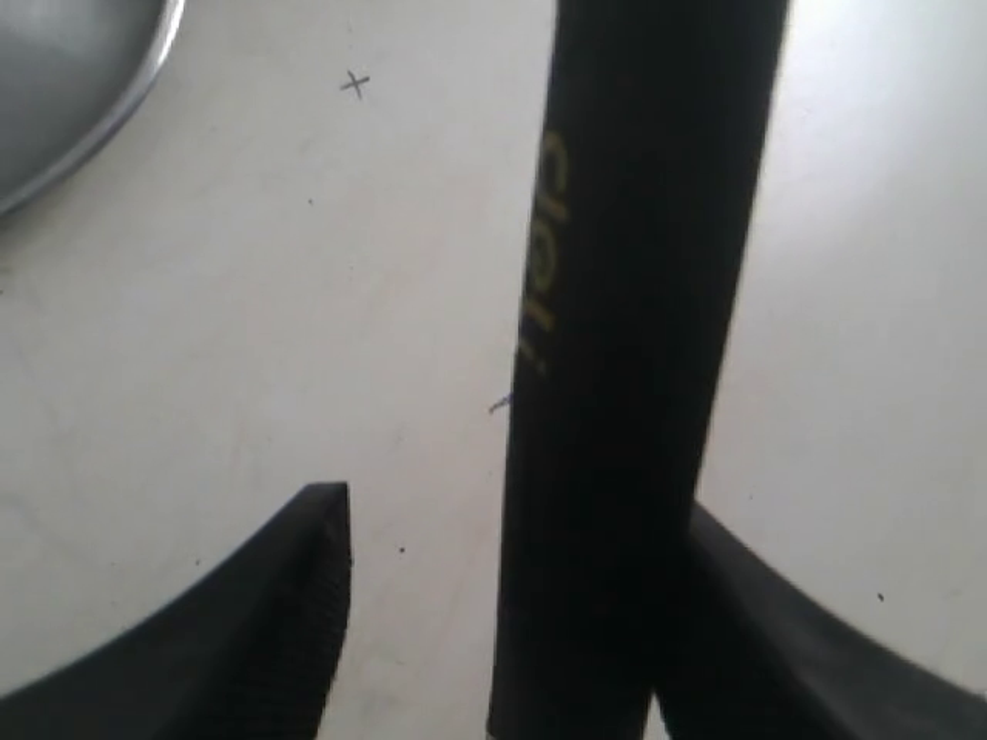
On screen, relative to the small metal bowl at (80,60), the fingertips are lower.
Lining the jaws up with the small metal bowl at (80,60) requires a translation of 4.2 inches to the left and 2.7 inches up.
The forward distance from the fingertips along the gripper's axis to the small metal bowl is 4.3 inches.
